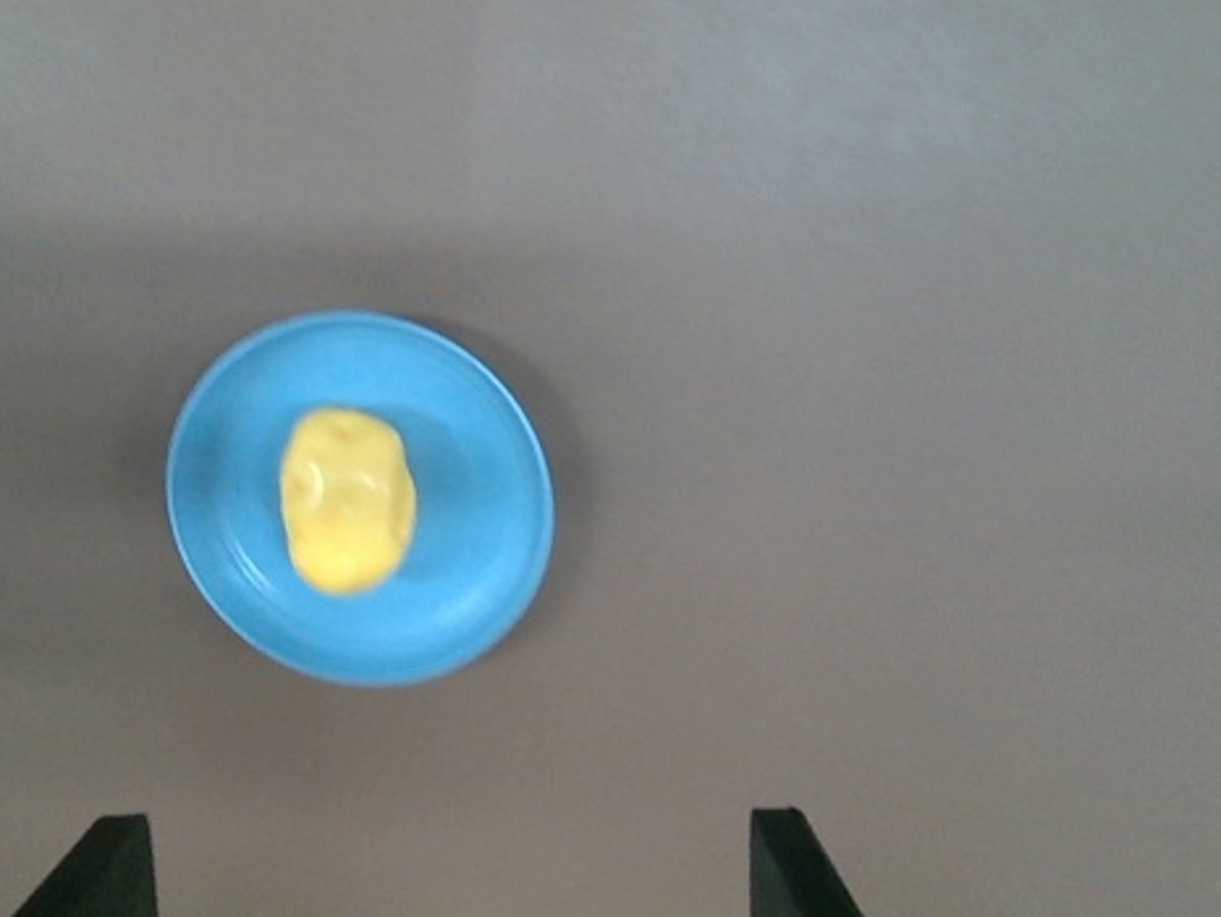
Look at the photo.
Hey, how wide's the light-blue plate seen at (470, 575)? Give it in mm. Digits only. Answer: 200
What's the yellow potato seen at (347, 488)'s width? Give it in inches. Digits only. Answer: 2.5
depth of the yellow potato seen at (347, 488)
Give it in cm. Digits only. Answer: 47.2
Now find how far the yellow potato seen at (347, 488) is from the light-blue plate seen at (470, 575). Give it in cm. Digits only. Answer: 9.4
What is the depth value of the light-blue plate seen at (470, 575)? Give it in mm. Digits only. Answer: 533
